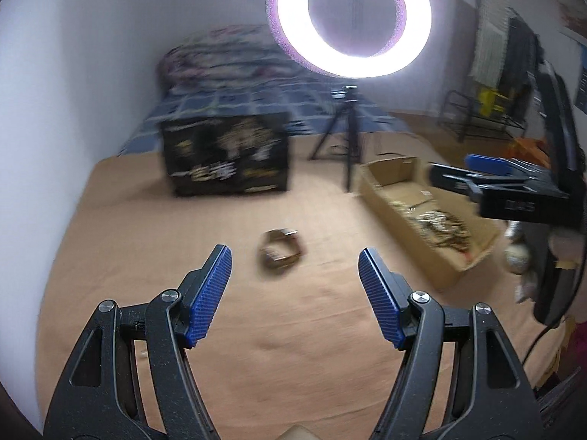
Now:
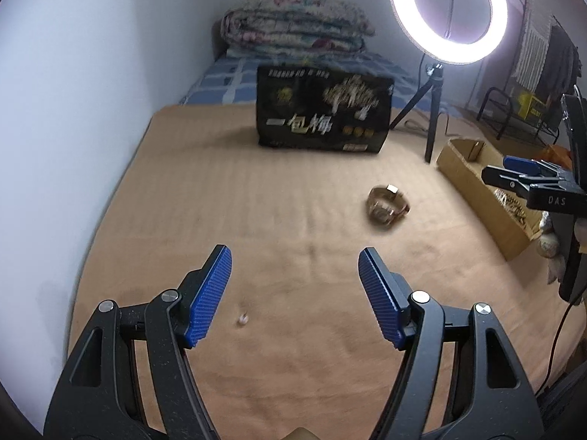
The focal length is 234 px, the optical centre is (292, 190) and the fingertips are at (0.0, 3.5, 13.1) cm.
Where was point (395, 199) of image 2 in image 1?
[291, 241]
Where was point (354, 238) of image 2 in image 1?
[240, 286]
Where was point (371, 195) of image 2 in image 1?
[263, 239]
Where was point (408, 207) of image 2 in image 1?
[302, 250]
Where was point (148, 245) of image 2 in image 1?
[83, 291]
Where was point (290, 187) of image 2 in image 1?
[191, 237]
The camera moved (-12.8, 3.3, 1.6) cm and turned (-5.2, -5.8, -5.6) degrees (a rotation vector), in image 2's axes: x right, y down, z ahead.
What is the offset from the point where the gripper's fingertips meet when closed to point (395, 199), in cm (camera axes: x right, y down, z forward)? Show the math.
In image 1: (291, 241)
Lens distortion: too large to triangulate
Depth ~ 33.2 cm
Right of the camera ~ 15.6 cm
Down from the camera ~ 1.3 cm
From the fingertips = (right, down, depth) - fingertips = (15.6, 1.3, 33.2) - (0.0, 3.5, 13.1) = (15.6, -2.2, 20.1) cm
Is that point where the fingertips would close? no
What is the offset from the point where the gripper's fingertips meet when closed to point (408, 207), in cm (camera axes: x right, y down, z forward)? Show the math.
In image 1: (302, 250)
Lens distortion: too large to triangulate
Depth ~ 31.1 cm
Right of the camera ~ 16.9 cm
Down from the camera ~ 2.5 cm
From the fingertips = (right, down, depth) - fingertips = (16.9, 2.5, 31.1) - (0.0, 3.5, 13.1) = (16.9, -1.0, 18.0) cm
Is that point where the fingertips would close? no
